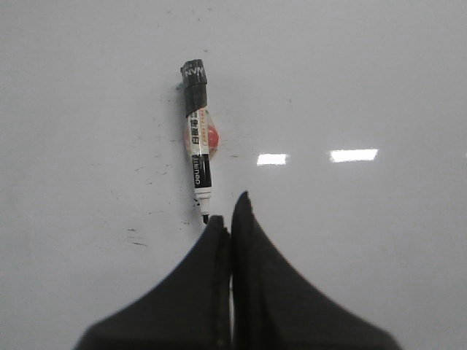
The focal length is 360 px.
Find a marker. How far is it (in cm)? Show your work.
Pixel: (193, 73)
Opposite edges: (187, 142), (208, 141)
Apparent size = √((208 − 187)² + (142 − 141)²) = 21 px
True size ≈ 1.8 cm
Depth = focal length × true size ÷ apparent size = 360 × 1.8 ÷ 21 = 30.9 cm
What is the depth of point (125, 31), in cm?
35.3
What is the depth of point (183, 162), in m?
0.34
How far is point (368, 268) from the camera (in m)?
0.32
